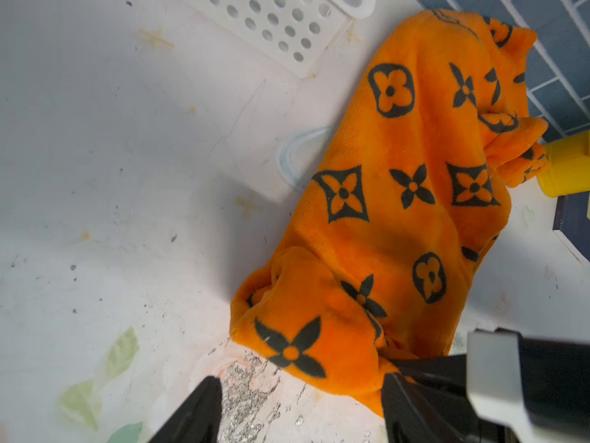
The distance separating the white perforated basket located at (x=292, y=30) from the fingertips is 222 mm.
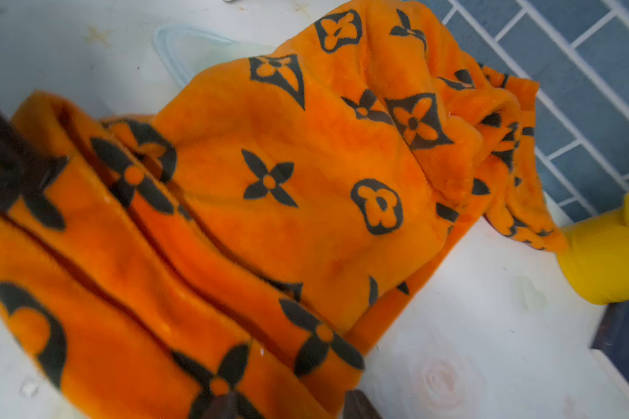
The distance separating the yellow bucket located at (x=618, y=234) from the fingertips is 394 mm.
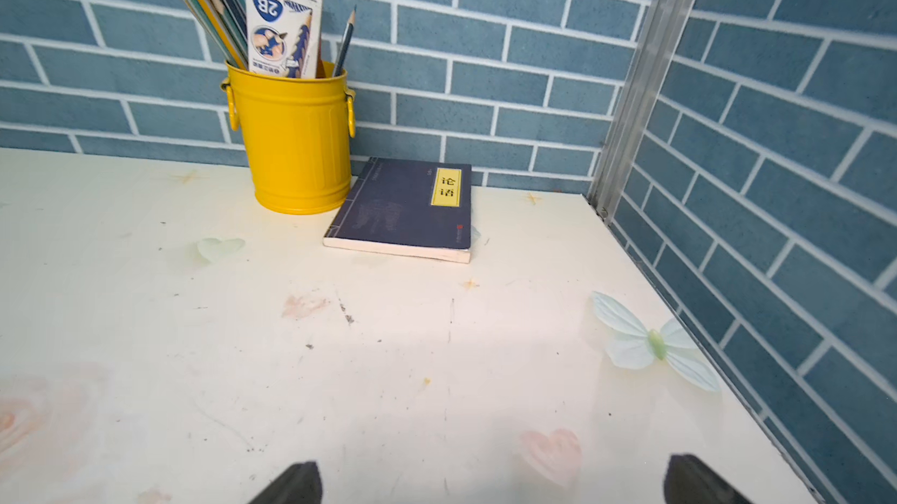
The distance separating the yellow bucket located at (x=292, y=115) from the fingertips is 323 mm.
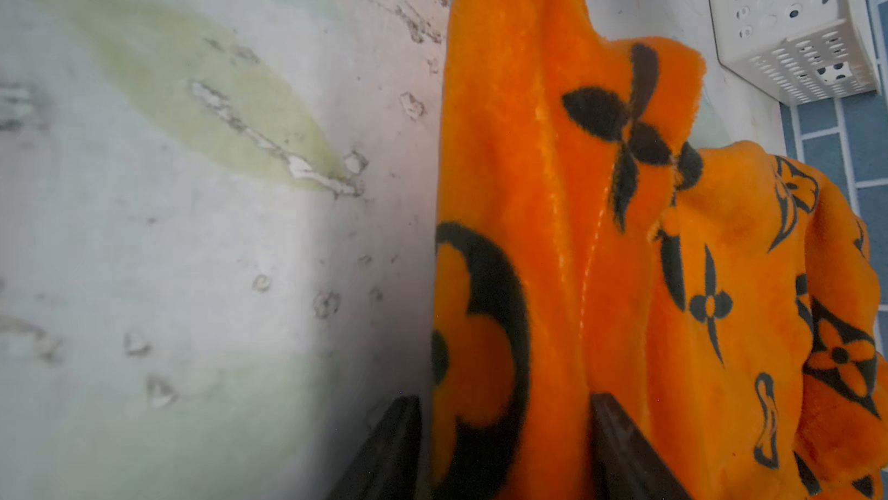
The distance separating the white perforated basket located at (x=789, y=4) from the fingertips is 360 mm.
